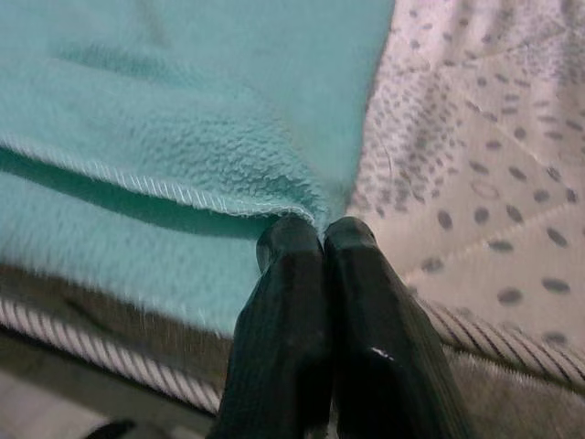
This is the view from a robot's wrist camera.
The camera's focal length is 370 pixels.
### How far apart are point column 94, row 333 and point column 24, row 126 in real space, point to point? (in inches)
2.7

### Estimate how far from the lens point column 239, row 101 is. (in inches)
4.6

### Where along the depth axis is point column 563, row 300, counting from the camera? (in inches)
4.6

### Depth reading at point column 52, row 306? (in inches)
4.8

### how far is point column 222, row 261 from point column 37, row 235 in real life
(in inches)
2.0

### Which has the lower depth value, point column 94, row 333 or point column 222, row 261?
point column 222, row 261

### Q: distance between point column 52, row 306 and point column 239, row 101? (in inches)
3.6

